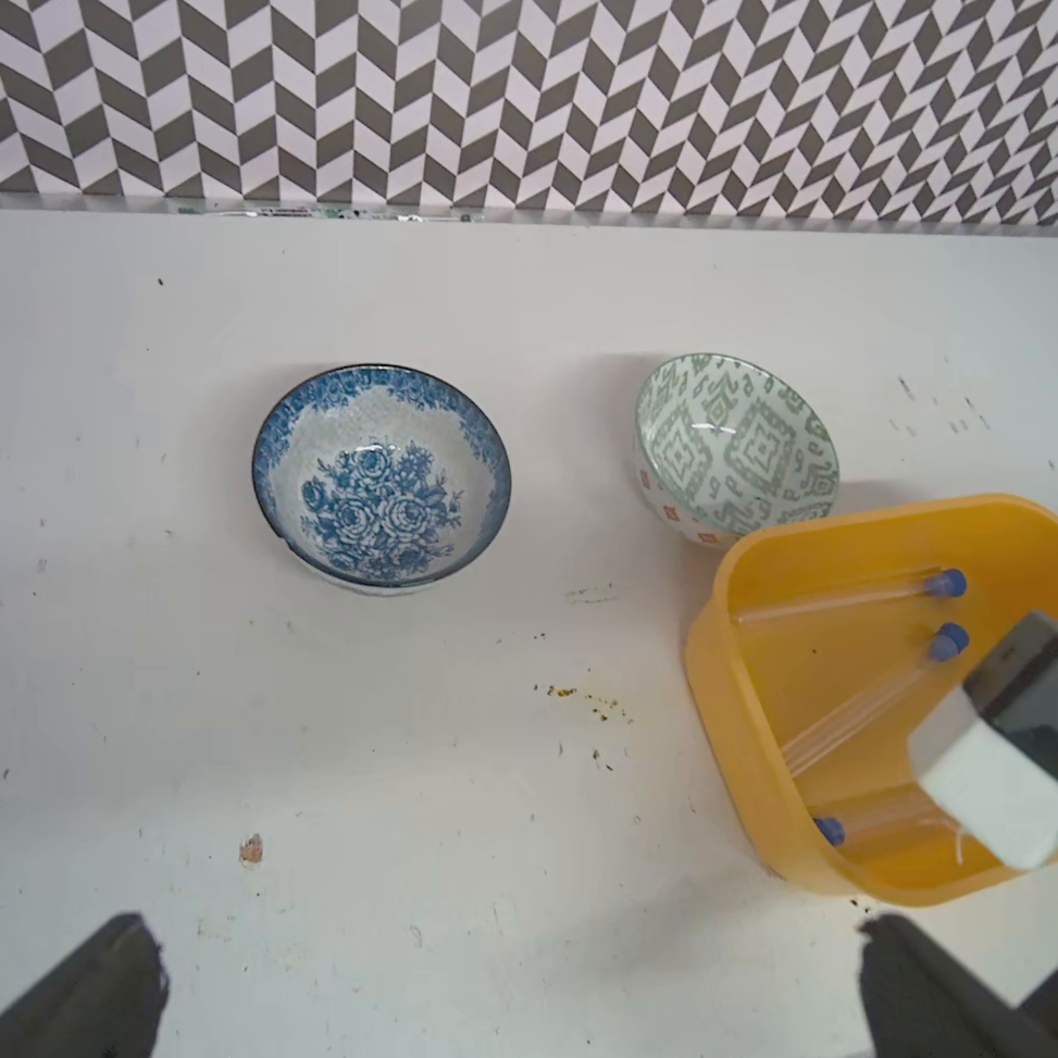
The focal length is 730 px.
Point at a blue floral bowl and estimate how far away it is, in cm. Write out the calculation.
Location: (381, 458)
Endpoints: (299, 557), (462, 394)
Size in pixels = sqrt((462 - 299)^2 + (557 - 394)^2) = 231 px
Physical size ≈ 11.3 cm
Depth = focal length * physical size / size in pixels = 730 * 11.3 / 231 = 35.7 cm
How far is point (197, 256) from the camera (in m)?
0.463
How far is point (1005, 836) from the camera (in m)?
0.160
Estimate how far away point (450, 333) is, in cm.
47.4
